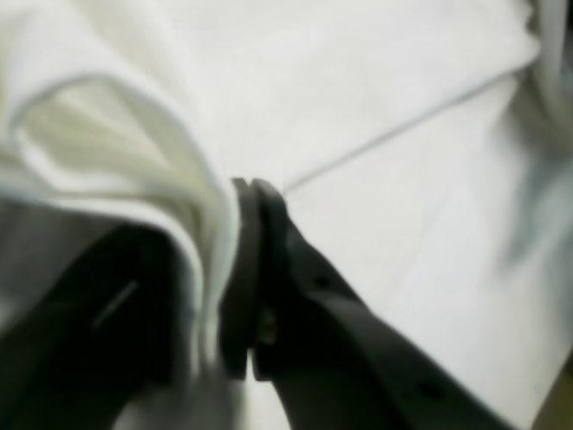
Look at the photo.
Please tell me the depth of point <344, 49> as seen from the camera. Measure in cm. 17.3 centimeters
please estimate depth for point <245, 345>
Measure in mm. 98 millimeters
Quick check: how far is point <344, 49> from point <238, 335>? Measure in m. 0.116 meters
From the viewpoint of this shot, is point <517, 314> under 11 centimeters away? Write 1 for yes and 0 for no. 0
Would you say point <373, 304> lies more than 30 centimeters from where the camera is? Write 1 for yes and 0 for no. 0
